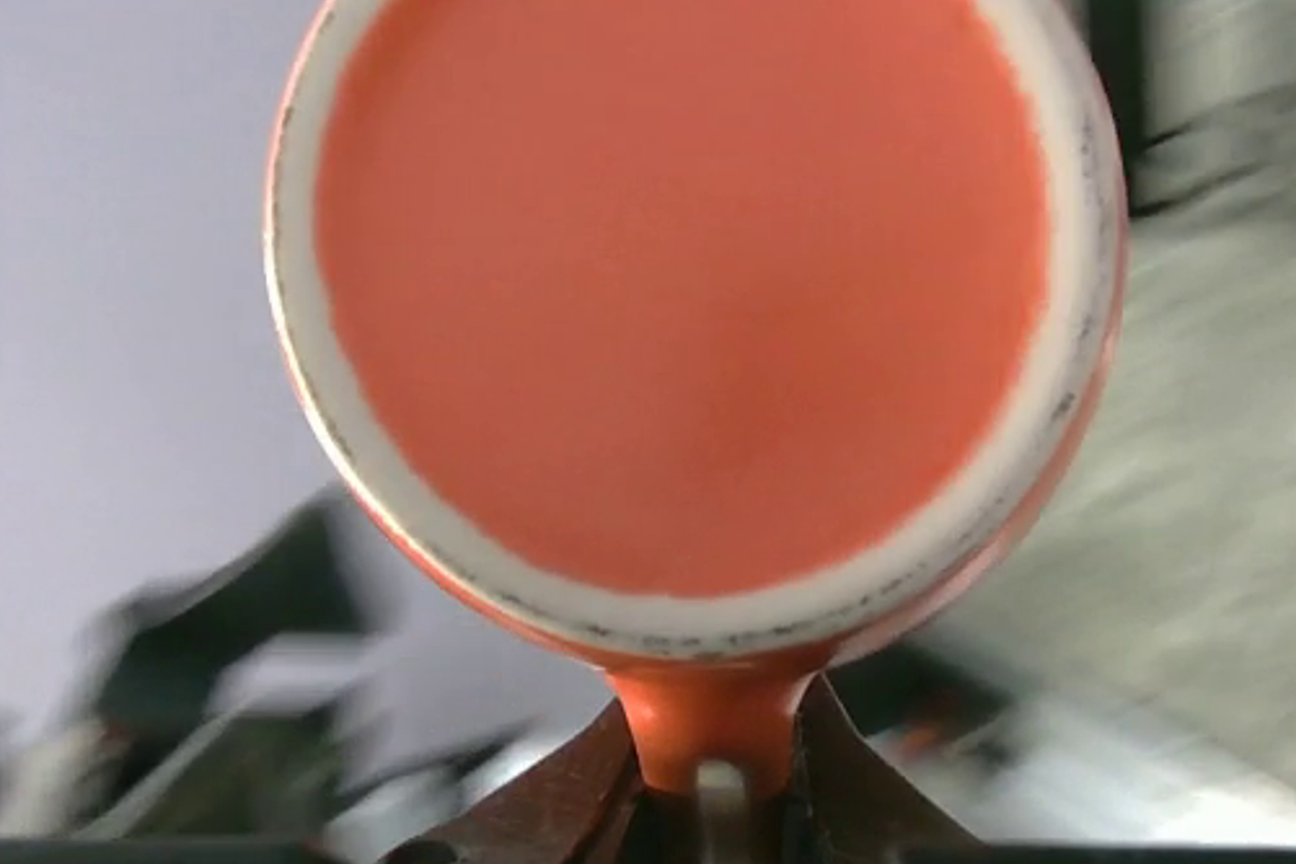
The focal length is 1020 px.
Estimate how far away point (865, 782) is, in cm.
9.2
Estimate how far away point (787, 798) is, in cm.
9.3
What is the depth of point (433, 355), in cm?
6.4
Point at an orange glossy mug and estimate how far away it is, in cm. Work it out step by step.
Location: (694, 252)
Endpoints: (288, 362), (1105, 362)
Size in pixels = 1105 - 288 = 817 px
Real size ≈ 5.3 cm
Distance from the camera = focal length × real size / size in pixels = 1020 × 5.3 / 817 = 6.6 cm
